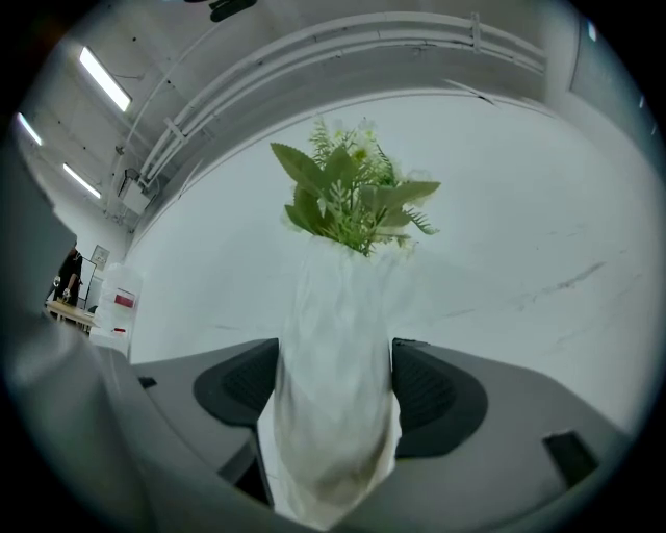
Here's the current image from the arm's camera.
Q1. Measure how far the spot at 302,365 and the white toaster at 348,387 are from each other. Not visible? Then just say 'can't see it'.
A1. can't see it

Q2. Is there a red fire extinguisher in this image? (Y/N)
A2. N.

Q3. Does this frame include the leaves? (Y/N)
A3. Y.

